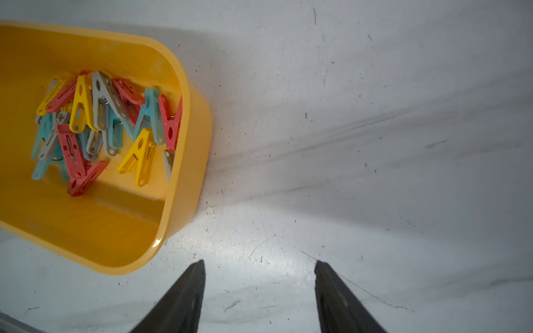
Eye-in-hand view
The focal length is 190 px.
[request] Give me the fingertip distance to the yellow box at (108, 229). Answer in metres.
[reply] roughly 0.174 meters
